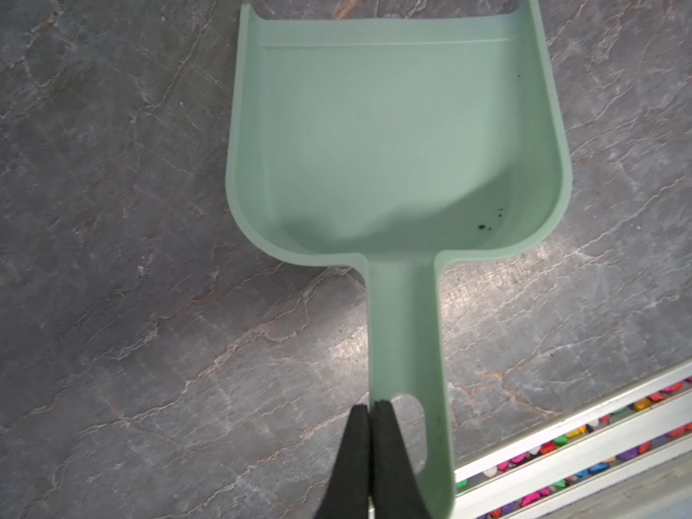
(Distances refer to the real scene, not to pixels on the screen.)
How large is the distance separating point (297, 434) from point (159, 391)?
91 mm

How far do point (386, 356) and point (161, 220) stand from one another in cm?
15.3

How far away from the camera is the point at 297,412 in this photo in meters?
0.192

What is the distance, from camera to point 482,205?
0.138 meters

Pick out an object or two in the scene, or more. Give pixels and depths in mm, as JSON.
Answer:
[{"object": "pale green dustpan", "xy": [393, 134], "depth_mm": 145}]

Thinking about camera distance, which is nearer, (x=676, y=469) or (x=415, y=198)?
(x=415, y=198)

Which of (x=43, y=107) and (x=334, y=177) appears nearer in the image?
(x=334, y=177)

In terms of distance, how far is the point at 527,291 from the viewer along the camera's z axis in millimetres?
170

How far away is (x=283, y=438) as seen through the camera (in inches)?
7.72

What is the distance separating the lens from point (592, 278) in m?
0.166

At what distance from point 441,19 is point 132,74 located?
0.169m

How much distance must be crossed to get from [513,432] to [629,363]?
84 mm

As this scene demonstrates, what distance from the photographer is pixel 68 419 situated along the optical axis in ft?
0.664

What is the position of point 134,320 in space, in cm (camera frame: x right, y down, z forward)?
(-12.8, 3.5, 18.8)

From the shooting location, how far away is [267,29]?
154mm

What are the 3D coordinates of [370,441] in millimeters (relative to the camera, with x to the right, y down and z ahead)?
(7, 45, 78)

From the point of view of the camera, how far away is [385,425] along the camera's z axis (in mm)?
79
